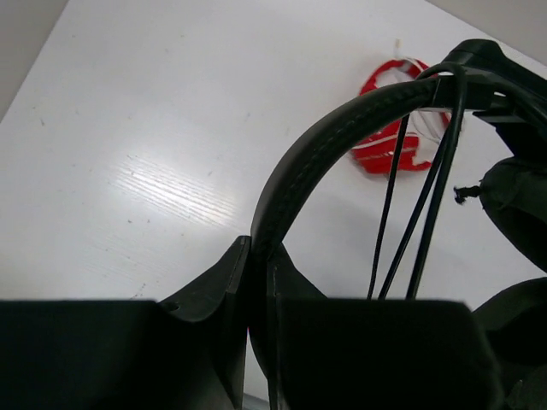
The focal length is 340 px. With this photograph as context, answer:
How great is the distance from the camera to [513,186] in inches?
5.22

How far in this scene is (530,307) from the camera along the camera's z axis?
15.3cm

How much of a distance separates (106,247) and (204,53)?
0.32m

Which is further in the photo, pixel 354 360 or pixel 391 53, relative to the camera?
pixel 391 53

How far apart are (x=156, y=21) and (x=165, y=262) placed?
358 millimetres

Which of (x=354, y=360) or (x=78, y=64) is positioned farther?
(x=78, y=64)

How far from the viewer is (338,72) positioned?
534 millimetres

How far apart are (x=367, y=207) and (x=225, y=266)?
0.45 meters

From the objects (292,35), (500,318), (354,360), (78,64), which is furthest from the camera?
(292,35)

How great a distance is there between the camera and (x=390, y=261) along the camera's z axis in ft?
1.73

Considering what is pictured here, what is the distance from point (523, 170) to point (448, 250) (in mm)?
462

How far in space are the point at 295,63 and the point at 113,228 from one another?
1.208 ft

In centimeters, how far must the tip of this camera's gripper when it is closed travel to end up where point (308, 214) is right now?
36.7

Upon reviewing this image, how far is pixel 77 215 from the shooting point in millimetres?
464

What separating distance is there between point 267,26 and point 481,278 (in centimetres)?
53.4

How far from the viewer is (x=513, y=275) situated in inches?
21.89

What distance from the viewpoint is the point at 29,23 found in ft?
1.43

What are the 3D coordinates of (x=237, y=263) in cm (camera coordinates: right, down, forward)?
(-1.2, 1.8, 10.7)

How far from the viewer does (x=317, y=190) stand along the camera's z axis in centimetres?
51.7

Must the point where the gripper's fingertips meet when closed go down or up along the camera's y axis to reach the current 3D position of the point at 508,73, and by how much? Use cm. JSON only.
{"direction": "up", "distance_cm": 6.5}

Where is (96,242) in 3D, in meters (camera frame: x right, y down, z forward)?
(-0.247, 0.048, 0.465)

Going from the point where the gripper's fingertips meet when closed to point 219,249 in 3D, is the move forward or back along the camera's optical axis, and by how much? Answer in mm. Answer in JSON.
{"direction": "forward", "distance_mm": 339}

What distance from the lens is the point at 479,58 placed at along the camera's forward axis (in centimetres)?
12.2

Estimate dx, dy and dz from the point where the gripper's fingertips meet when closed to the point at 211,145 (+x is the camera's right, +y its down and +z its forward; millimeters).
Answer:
(-86, -109, 348)

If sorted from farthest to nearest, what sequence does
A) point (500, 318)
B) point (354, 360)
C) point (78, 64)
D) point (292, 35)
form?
point (292, 35) → point (78, 64) → point (500, 318) → point (354, 360)

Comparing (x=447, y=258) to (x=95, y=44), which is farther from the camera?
(x=447, y=258)

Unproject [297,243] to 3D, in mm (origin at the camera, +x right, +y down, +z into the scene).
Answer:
(35, 54, 506)
